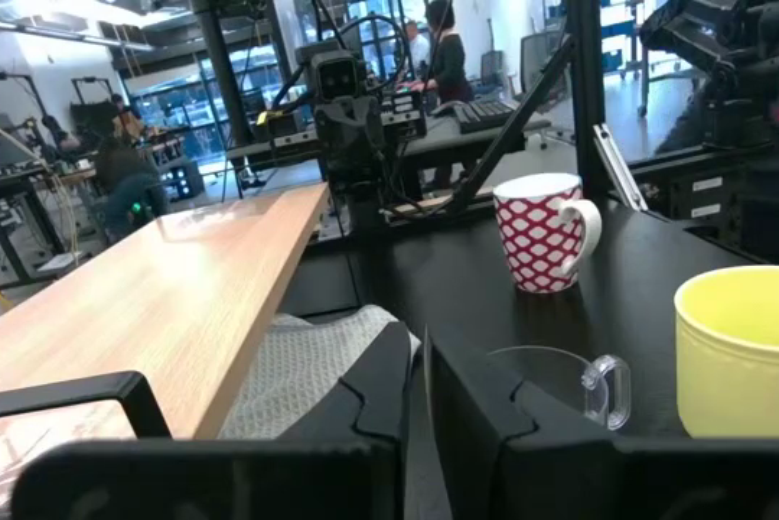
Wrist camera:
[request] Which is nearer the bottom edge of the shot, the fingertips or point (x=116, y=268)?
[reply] The fingertips.
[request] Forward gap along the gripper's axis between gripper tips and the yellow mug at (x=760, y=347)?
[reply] 8.4cm.
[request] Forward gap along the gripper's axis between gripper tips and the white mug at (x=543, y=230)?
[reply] 32.4cm.
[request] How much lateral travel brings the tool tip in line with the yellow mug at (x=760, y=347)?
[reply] Right 16.1cm.
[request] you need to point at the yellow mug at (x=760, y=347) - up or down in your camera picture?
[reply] Down.
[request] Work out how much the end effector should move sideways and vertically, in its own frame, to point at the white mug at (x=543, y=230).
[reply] Right 14.6cm, down 6.3cm.
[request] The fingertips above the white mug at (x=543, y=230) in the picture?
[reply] No.
